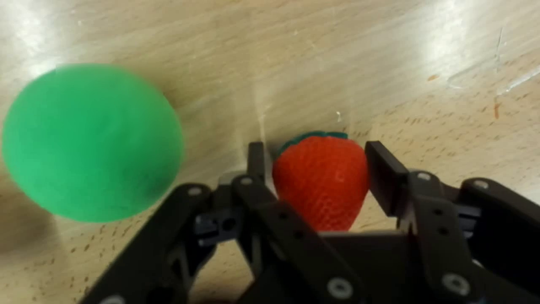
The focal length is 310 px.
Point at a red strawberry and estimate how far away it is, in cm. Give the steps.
Location: (322, 185)
Edges: (273, 181), (368, 181)
Size in pixels = 368 - 273 = 95 px
Real size ≈ 4.4 cm
Distance = focal length × real size / size in pixels = 310 × 4.4 / 95 = 14.4 cm
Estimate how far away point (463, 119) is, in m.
0.175
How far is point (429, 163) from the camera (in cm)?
18.1
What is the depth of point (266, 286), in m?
0.076
